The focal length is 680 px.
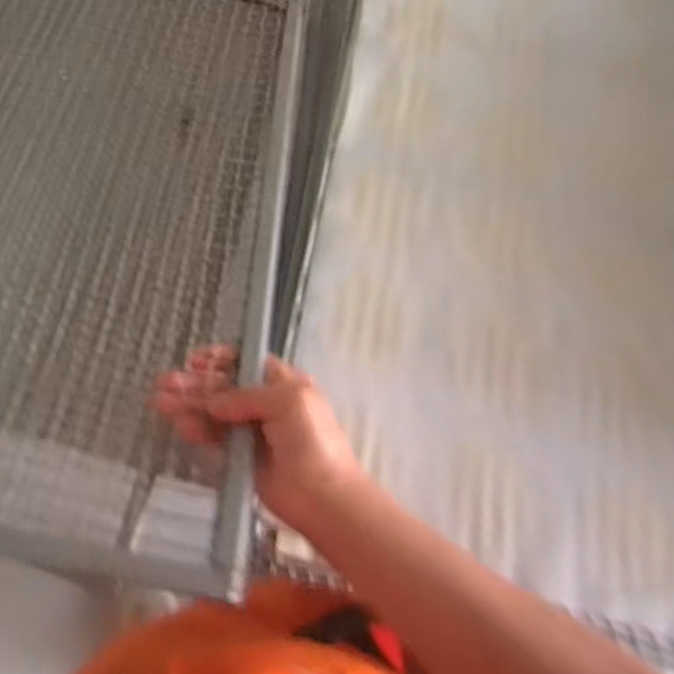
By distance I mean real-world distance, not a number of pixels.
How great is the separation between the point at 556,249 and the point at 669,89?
0.184 m

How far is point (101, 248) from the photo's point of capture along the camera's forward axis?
571mm

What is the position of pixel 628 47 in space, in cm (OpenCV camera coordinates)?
(23.7, -25.3, 63.2)

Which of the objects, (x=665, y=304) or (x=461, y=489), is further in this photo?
(x=665, y=304)

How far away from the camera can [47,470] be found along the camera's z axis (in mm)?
357

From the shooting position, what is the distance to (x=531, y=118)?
59.3 cm

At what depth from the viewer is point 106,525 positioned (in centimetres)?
35.3

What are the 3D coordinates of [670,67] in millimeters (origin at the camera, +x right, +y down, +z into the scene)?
(265, -232, 631)

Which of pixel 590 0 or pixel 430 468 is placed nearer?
pixel 430 468

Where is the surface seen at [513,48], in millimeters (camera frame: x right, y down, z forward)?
(144, -253, 613)

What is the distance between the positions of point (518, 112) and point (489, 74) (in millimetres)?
41

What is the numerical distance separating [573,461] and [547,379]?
54mm

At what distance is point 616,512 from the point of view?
20.89 inches

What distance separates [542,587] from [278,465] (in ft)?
0.692

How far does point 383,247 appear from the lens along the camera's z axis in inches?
21.08

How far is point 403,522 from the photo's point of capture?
377mm

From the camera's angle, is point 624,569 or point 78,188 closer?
point 624,569

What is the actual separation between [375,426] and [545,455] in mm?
113

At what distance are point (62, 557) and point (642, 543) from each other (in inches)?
14.64

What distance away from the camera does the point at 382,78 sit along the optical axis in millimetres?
570

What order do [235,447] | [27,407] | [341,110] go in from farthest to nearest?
[341,110], [27,407], [235,447]

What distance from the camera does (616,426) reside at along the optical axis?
54.2 centimetres

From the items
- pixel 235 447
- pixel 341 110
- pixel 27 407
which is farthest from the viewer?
pixel 341 110
